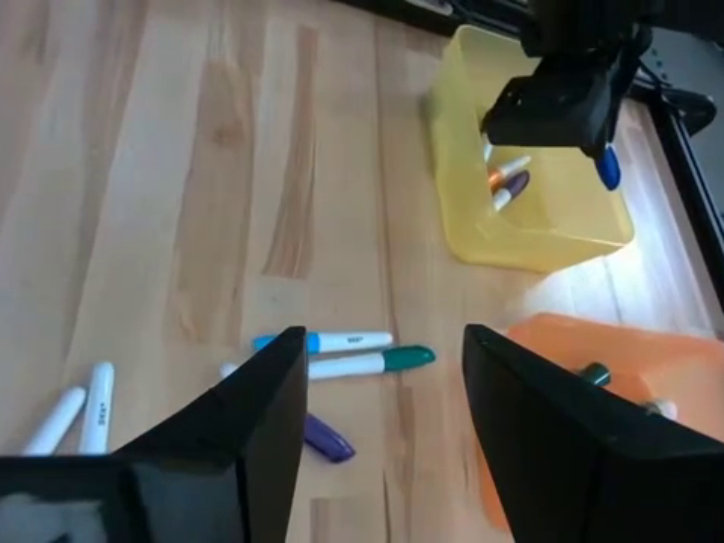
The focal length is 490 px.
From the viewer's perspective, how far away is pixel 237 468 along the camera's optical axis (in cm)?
5.5

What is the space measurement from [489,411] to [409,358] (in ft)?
0.72

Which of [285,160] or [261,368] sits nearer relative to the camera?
[261,368]

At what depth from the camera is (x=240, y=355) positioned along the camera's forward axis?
280 millimetres

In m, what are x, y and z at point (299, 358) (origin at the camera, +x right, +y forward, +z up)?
(-0.011, 0.088, -0.016)

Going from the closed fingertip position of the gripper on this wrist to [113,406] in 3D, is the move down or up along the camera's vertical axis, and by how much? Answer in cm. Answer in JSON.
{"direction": "down", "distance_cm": 5.1}

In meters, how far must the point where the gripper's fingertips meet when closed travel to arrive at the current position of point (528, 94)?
0.20

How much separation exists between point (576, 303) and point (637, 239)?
123 millimetres

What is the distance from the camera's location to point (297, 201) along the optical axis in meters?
0.34

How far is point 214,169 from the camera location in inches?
12.75

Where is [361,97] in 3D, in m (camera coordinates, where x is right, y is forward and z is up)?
(-0.001, 0.404, 0.144)

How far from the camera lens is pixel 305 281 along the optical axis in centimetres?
31.6

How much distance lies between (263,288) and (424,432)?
13.4cm

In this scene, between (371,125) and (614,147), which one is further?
(614,147)

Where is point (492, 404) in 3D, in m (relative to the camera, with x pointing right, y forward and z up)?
(0.024, 0.092, -0.025)

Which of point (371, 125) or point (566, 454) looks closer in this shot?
point (566, 454)

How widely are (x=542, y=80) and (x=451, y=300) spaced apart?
0.515ft

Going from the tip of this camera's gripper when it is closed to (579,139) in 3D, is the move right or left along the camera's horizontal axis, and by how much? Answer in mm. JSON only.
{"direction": "right", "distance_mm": 99}

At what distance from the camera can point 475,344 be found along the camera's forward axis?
0.331ft

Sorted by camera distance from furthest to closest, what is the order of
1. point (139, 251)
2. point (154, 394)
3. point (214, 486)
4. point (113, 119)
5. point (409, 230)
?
1. point (409, 230)
2. point (113, 119)
3. point (139, 251)
4. point (154, 394)
5. point (214, 486)

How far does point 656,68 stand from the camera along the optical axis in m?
0.58

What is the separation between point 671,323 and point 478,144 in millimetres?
256

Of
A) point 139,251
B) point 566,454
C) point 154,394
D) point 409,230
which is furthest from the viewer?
point 409,230

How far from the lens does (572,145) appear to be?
0.24m

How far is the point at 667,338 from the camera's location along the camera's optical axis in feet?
1.09

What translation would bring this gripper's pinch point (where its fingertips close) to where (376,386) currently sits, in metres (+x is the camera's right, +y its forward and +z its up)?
(0.001, 0.196, -0.053)

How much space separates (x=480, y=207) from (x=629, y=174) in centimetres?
27.1
